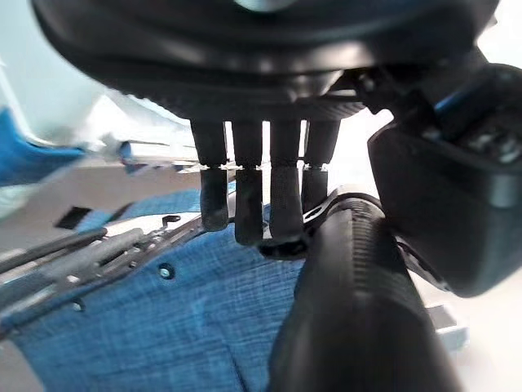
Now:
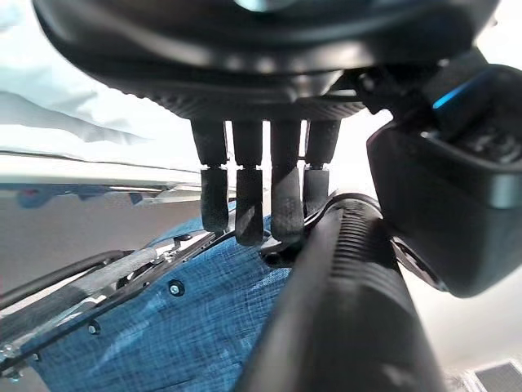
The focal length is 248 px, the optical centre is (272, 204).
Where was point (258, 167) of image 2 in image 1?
moved
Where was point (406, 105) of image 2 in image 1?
on the gripper
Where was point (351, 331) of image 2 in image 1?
on the gripper
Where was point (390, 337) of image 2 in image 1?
on the gripper
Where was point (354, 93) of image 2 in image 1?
on the gripper
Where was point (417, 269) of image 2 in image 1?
on the gripper
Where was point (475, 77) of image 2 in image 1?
on the gripper
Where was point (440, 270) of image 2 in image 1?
on the gripper
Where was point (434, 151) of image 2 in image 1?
on the gripper
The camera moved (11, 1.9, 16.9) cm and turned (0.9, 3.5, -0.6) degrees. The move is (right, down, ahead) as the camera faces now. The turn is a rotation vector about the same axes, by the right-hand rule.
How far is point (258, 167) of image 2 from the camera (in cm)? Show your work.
Same point in image 1: it moved, so can't triangulate
Estimated depth ≈ 11.7 cm
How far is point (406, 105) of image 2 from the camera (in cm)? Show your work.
Same point in image 1: it moves with the camera, so can't triangulate
Estimated depth ≈ 6.0 cm
